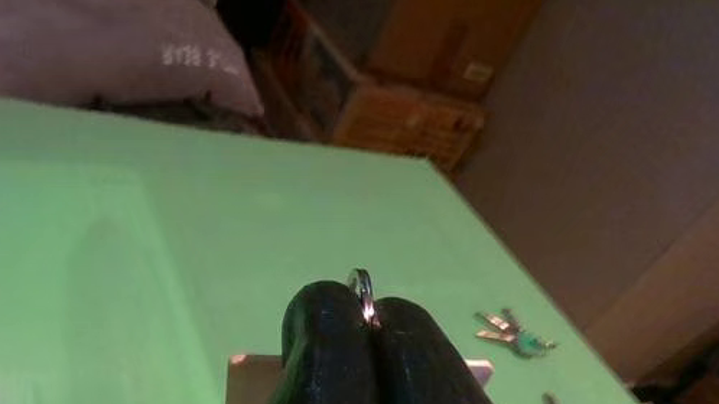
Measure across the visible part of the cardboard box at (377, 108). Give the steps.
Real size ≈ 44.1 cm
Endpoints: (271, 46), (460, 158)
Size in the image = sqrt((460 - 271)^2 + (158 - 46)^2) = 220 px
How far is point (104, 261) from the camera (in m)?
0.35
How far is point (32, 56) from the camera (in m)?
0.62
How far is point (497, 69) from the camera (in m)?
1.11
